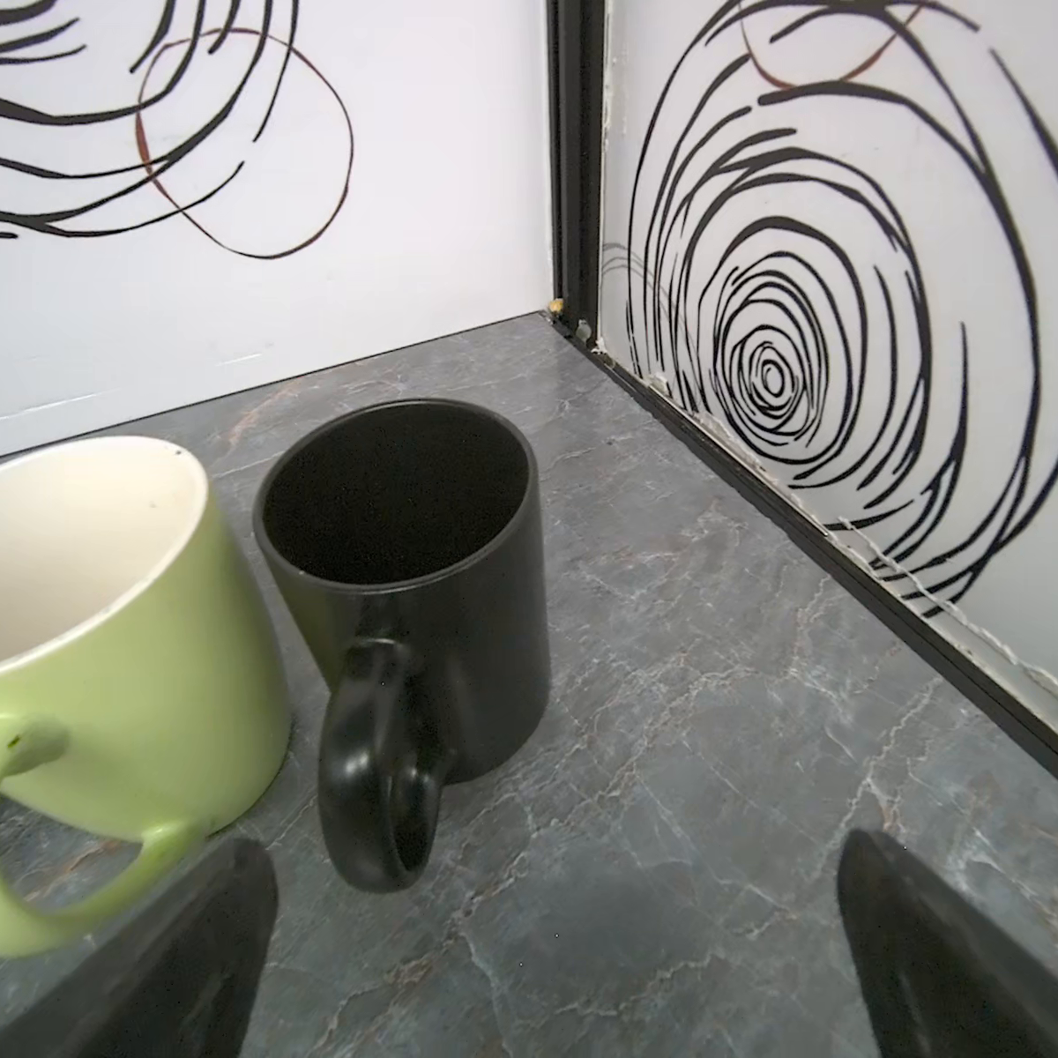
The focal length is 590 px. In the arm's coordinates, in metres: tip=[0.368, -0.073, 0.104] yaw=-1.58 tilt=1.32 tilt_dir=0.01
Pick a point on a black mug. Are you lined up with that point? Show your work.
Black mug: pixel (398, 512)
Going straight down, the gripper lands at: (570, 1020)
Error right in the picture ≈ -0.054 m
Error up in the picture ≈ 0.124 m
Picture right, in the arm's axes = (cos(yaw), sin(yaw)) = (cos(-1.58), sin(-1.58)) = (-0.009, -1.000)
Picture up, in the arm's axes = (-sin(yaw), cos(yaw)) = (1.000, -0.009)
Move = error right × picture right + error up × picture up = -0.054 × (-0.009, -1.000) + 0.124 × (1.000, -0.009) = (0.124, 0.053) m
New position = tip + move = (0.368, -0.073) + (0.124, 0.053) = (0.492, -0.020) m
Distance to move = √(0.124² + 0.053²) = 0.135 m
Lined up (within 0.02 m)? 0.135 ≥ 0.02, so no
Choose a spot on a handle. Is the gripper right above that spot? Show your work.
Handle: pixel (387, 762)
Going straight down, the gripper lands at: (570, 1020)
Error right in the picture ≈ -0.038 m
Error up in the picture ≈ 0.031 m
Picture right, in the arm's axes = (cos(yaw), sin(yaw)) = (cos(-1.58), sin(-1.58)) = (-0.009, -1.000)
Picture up, in the arm's axes = (-sin(yaw), cos(yaw)) = (1.000, -0.009)
Move = error right × picture right + error up × picture up = -0.038 × (-0.009, -1.000) + 0.031 × (1.000, -0.009) = (0.031, 0.038) m
New position = tip + move = (0.368, -0.073) + (0.031, 0.038) = (0.399, -0.035) m
Distance to move = √(0.031² + 0.038²) = 0.049 m
Lined up (within 0.02 m)? 0.049 ≥ 0.02, so no
